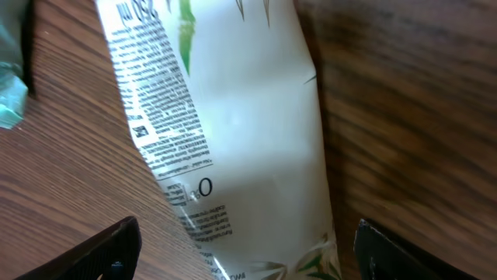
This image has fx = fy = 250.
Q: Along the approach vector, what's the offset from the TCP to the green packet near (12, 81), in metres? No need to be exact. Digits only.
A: 0.06
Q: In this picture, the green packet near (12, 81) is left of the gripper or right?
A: left
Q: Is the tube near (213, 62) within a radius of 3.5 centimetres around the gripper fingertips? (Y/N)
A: N
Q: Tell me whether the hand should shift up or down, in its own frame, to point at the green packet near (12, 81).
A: up
